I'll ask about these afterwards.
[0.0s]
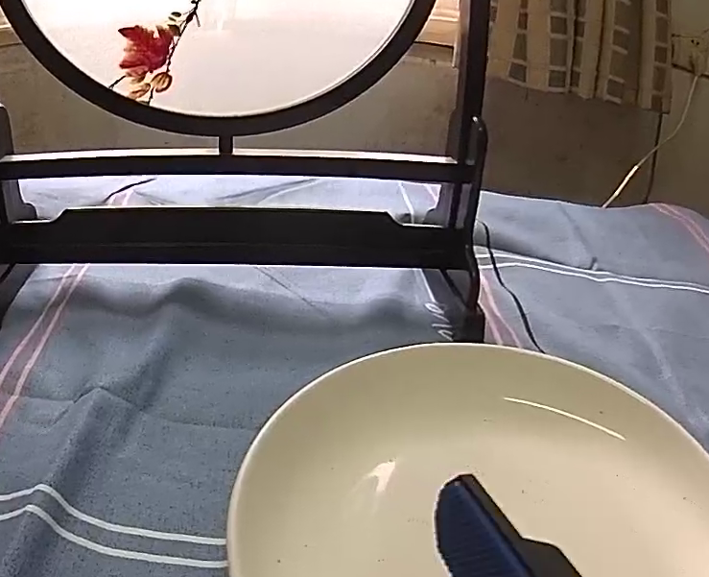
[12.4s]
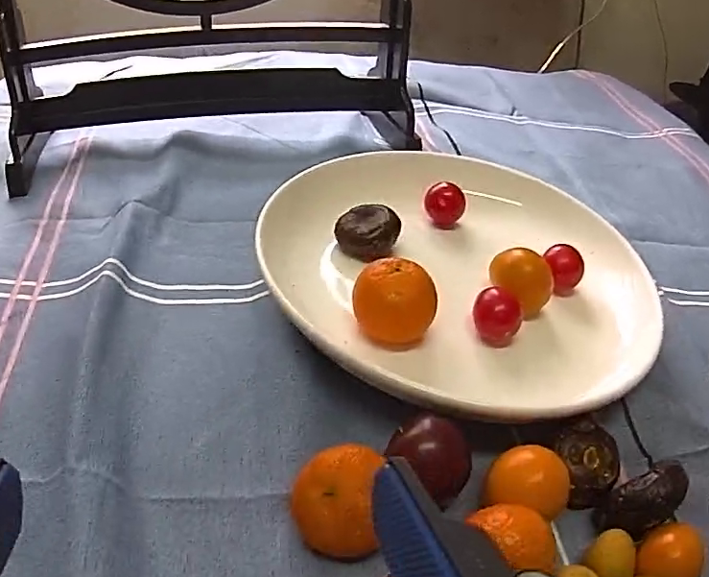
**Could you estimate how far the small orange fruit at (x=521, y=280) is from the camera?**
roughly 337 mm

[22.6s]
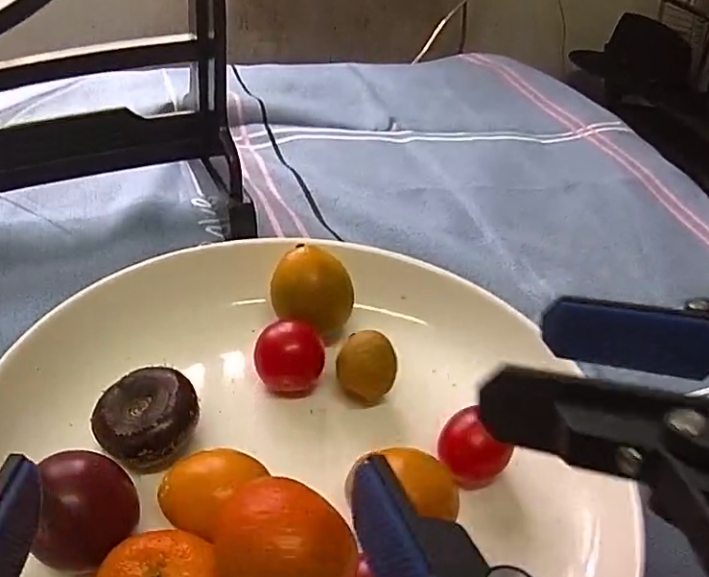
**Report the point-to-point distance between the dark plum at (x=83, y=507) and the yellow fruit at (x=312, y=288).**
roughly 138 mm

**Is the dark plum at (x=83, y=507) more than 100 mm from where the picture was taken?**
yes

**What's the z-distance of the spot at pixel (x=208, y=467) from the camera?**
roughly 179 mm

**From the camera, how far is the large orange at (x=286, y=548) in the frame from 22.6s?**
roughly 146 mm

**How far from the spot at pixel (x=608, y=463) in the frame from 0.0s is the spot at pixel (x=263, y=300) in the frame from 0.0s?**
roughly 263 mm

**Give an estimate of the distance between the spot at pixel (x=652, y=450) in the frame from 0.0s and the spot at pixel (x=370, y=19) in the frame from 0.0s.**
roughly 315 mm

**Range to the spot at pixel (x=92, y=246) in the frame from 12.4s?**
roughly 363 mm

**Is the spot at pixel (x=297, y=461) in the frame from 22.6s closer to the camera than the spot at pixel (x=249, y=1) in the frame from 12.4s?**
yes

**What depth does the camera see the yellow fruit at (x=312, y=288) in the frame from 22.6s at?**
roughly 259 mm

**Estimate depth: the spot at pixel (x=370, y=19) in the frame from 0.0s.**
roughly 370 mm

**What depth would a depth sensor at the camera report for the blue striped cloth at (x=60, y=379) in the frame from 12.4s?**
roughly 268 mm

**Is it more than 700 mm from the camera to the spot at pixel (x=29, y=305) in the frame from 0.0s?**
no

